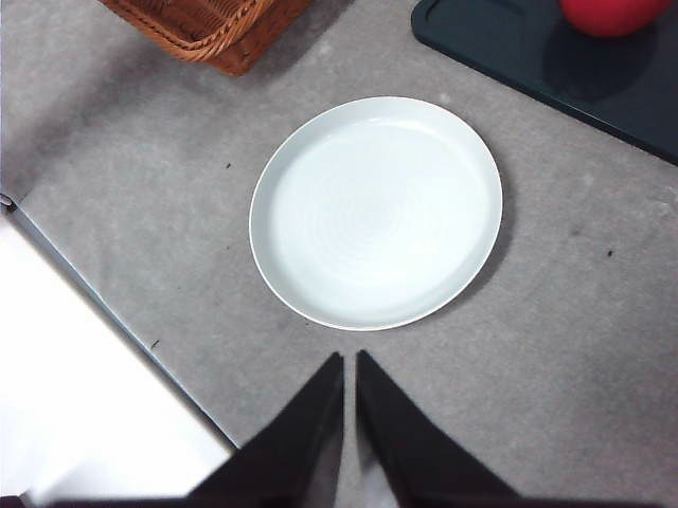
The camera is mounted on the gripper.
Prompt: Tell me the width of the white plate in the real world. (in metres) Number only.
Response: 0.184

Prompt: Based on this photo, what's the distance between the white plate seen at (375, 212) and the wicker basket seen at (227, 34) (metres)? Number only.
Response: 0.187

